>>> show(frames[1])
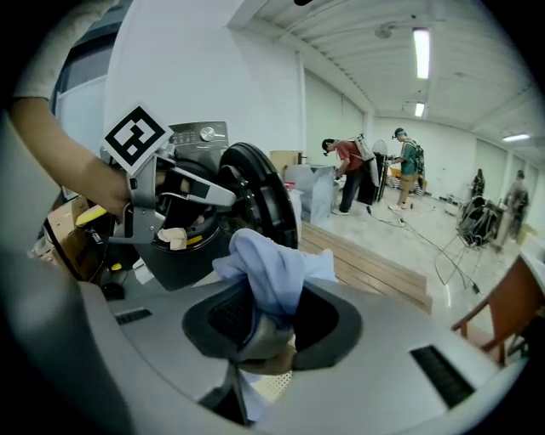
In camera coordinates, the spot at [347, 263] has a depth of 89 cm.
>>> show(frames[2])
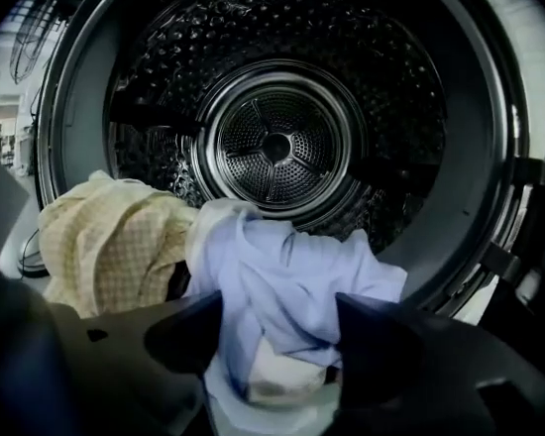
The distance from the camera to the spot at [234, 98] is 42 cm.
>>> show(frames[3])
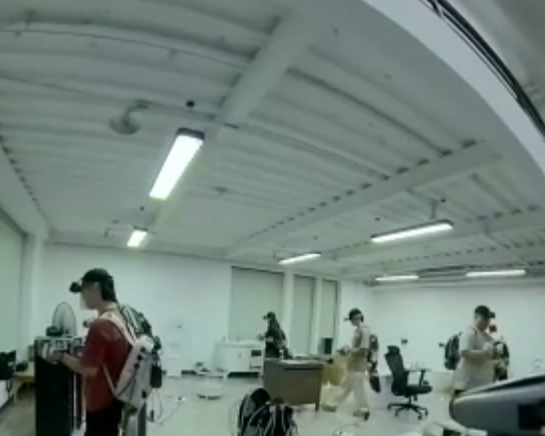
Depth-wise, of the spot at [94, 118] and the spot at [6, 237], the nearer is the spot at [94, 118].
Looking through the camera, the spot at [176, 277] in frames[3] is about 516 cm away.
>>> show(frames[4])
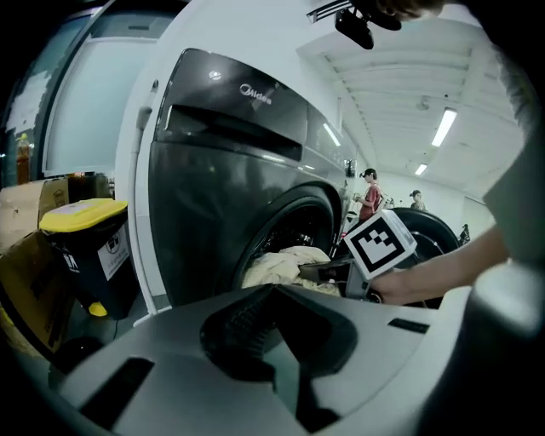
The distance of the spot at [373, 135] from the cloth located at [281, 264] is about 449 cm.
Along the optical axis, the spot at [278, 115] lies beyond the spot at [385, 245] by 3 cm.
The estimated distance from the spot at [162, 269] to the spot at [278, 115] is 25 cm.
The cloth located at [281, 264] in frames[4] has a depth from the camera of 23 cm.
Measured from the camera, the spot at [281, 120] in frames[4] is 16 cm away.
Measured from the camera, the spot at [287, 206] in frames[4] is 22 cm away.
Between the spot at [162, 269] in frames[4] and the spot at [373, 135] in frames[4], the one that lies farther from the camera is the spot at [373, 135] in frames[4].
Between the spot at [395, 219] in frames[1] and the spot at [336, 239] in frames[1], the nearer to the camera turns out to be the spot at [336, 239] in frames[1].
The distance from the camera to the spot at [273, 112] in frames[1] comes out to 145 cm.
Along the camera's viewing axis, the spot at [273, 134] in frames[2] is 47 cm out.
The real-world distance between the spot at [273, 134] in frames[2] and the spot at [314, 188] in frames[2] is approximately 23 cm.
